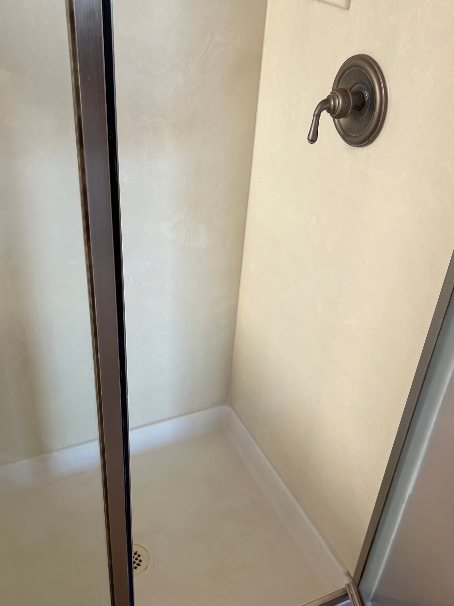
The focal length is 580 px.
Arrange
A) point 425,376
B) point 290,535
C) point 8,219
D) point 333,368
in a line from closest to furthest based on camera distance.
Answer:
point 8,219, point 425,376, point 333,368, point 290,535

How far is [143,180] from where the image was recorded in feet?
5.00

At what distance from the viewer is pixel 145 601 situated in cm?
145

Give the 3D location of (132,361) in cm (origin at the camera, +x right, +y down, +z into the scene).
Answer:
(-29, 18, 176)

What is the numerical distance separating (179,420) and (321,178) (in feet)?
3.23

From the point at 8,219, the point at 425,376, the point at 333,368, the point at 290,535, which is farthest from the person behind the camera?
the point at 290,535

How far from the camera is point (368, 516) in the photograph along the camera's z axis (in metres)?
1.34

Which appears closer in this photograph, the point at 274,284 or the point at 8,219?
the point at 8,219

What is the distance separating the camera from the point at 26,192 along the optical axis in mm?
854

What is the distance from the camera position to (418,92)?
3.33 ft

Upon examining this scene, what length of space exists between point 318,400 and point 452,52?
33.3 inches

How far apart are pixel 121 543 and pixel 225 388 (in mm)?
1074

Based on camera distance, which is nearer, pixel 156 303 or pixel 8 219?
pixel 8 219

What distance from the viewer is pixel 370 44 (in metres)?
1.11

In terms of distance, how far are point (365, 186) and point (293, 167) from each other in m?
0.29

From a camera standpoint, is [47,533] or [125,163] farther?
[125,163]

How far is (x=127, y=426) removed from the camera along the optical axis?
0.82 m

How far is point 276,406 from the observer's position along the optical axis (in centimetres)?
170

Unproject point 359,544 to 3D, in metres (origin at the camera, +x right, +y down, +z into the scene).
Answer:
(0.32, 0.59, 1.39)

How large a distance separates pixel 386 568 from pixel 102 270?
3.43 ft

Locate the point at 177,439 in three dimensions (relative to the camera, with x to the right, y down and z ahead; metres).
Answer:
(-0.17, 0.47, 1.96)

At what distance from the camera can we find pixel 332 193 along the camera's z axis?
1295 mm

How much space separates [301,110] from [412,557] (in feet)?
3.34
